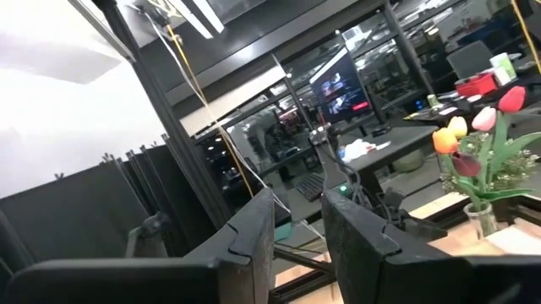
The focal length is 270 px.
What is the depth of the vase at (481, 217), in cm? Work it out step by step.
Actual span ≈ 4.5 cm
Endpoints: (471, 223), (493, 212)
Apparent span = √((493 - 471)² + (223 - 212)²) = 25 px
Depth = focal length × actual span / apparent span = 270 × 4.5 / 25 = 48.6 cm
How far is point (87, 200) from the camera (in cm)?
220.8
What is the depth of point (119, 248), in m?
2.256
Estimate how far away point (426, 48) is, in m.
3.602
